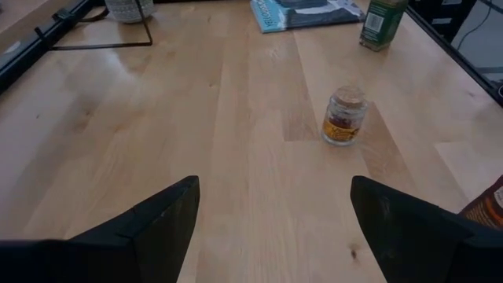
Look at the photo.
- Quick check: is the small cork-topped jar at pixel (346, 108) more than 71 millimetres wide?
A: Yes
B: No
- B
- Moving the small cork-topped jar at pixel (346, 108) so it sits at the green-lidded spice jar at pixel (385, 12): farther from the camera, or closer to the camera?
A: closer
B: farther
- B
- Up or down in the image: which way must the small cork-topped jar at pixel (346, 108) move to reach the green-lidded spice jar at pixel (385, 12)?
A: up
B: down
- A
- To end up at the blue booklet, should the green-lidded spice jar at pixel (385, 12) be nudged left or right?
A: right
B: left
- B
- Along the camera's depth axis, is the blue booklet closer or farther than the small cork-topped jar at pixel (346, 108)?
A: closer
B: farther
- B
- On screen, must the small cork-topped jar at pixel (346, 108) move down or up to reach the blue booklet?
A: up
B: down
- A
